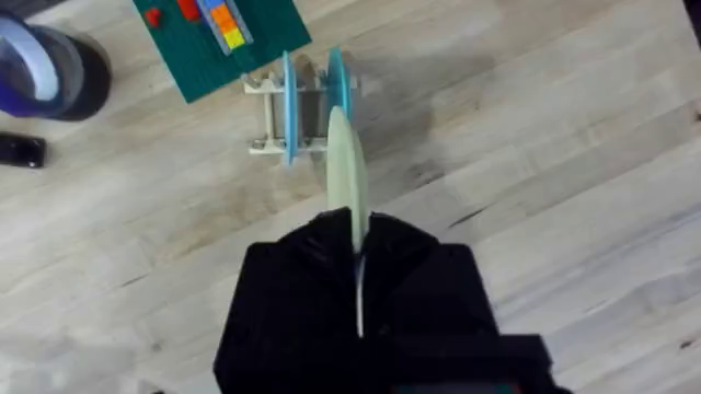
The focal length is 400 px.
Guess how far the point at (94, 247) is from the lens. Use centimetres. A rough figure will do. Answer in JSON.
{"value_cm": 47}
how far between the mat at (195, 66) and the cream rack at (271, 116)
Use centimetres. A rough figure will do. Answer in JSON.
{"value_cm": 10}
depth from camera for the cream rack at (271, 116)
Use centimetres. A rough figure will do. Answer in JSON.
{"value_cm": 46}
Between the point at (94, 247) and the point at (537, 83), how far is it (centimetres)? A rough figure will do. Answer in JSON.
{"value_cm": 56}
